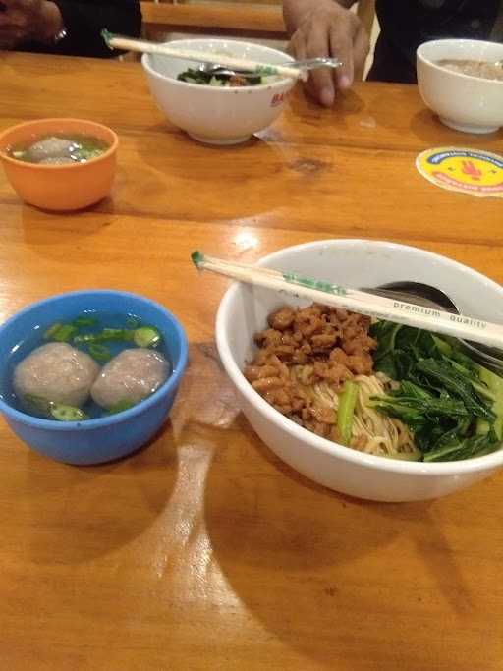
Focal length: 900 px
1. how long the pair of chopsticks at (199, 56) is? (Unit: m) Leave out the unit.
0.199
